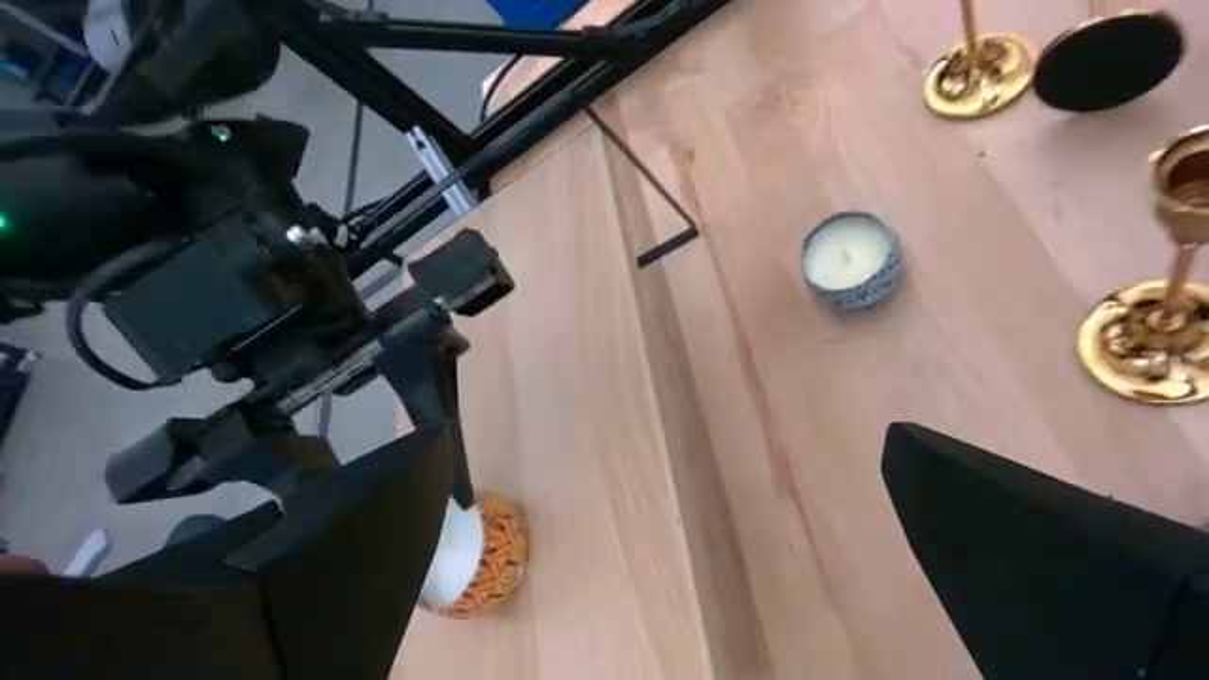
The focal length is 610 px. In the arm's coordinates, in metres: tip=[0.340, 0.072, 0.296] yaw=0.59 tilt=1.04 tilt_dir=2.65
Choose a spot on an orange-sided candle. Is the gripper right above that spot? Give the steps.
Orange-sided candle: pixel (473, 548)
Where the gripper would land: (985, 600)
Error right in the image: about -0.179 m
Error up in the image: about 0.017 m
Image right, in the arm's axes = (cos(yaw), sin(yaw)) = (cos(0.59), sin(0.59)) = (0.831, 0.556)
Image up, in the arm's axes = (-sin(yaw), cos(yaw)) = (-0.556, 0.831)
Move = error right * image right + error up * image up = -0.179 * (0.831, 0.556) + 0.017 * (-0.556, 0.831) = (-0.158, -0.085) m
Goal = tip + move = (0.340, 0.072) + (-0.158, -0.085) = (0.182, -0.013) m
Distance to move = sqrt((-0.158)^2 + (-0.085)^2) = 0.179 m
Lined up (within 0.02 m)? 0.179 >= 0.02, so no
